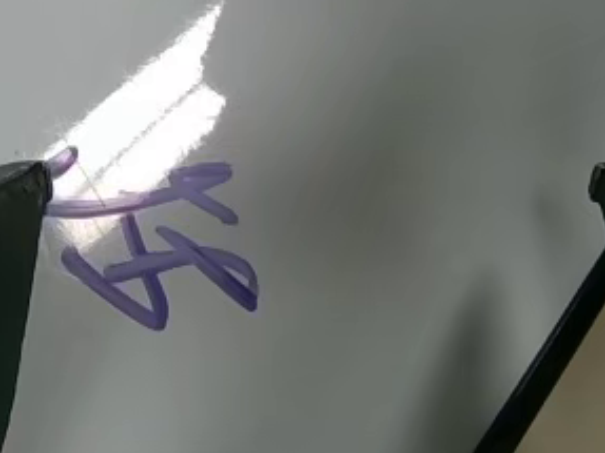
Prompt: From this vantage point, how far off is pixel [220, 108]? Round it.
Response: Approximately 12 cm.

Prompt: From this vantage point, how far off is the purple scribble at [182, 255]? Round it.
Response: Approximately 12 cm.

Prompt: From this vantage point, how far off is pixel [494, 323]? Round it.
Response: Approximately 13 cm.

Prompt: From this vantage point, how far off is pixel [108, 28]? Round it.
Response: Approximately 12 cm.

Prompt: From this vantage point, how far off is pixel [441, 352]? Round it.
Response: Approximately 12 cm.

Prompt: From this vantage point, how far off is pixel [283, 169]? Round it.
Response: Approximately 12 cm.

